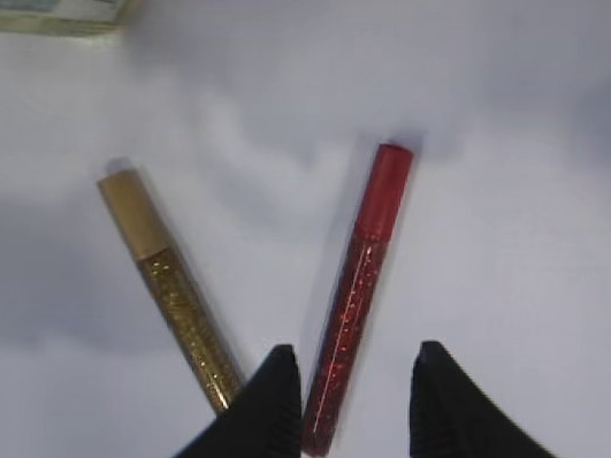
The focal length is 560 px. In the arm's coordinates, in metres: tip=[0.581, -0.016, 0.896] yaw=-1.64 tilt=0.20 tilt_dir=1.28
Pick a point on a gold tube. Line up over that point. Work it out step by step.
Gold tube: at (172, 288)
Where the gripper would land: (393, 226)
Gap right in the picture ≈ -0.083 m
Gap up in the picture ≈ -0.029 m
Picture right, in the arm's axes = (cos(yaw), sin(yaw)) = (cos(-1.64), sin(-1.64)) = (-0.069, -0.998)
Picture up, in the arm's axes = (-sin(yaw), cos(yaw)) = (0.998, -0.069)
Move = gap right * picture right + gap up * picture up = -0.083 * (-0.069, -0.998) + (-0.029) * (0.998, -0.069) = (-0.023, 0.085) m
New position = tip + move = (0.581, -0.016) + (-0.023, 0.085) = (0.558, 0.069) m
Length of the move = sqrt((-0.023)^2 + 0.085^2) = 0.088 m
Already lined up (within 0.02 m)? 0.088 >= 0.02, so no
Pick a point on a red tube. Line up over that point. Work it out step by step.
Red tube: at (358, 292)
Where the gripper would land: (393, 226)
Gap right in the picture ≈ -0.011 m
Gap up in the picture ≈ -0.025 m
Picture right, in the arm's axes = (cos(yaw), sin(yaw)) = (cos(-1.64), sin(-1.64)) = (-0.069, -0.998)
Picture up, in the arm's axes = (-sin(yaw), cos(yaw)) = (0.998, -0.069)
Move = gap right * picture right + gap up * picture up = -0.011 * (-0.069, -0.998) + (-0.025) * (0.998, -0.069) = (-0.024, 0.013) m
New position = tip + move = (0.581, -0.016) + (-0.024, 0.013) = (0.557, -0.003) m
Length of the move = sqrt((-0.024)^2 + 0.013^2) = 0.027 m
Already lined up (within 0.02 m)? 0.027 >= 0.02, so no
